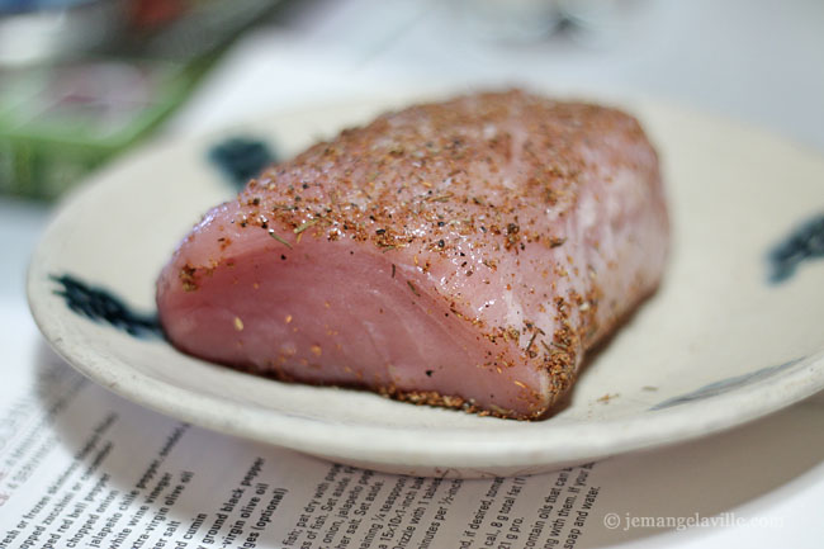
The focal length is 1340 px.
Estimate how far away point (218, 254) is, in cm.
35.3
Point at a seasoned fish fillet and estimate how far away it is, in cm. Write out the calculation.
Pixel: (431, 254)
Edge pixels: (161, 307), (663, 208)
Apparent span = √((663 − 161)² + (307 − 208)²) = 512 px
Actual span ≈ 13.5 cm
Distance from the camera = focal length × actual span / apparent span = 1340 × 13.5 / 512 = 35.3 cm
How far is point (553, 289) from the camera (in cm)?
34.8
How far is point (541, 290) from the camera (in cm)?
34.6
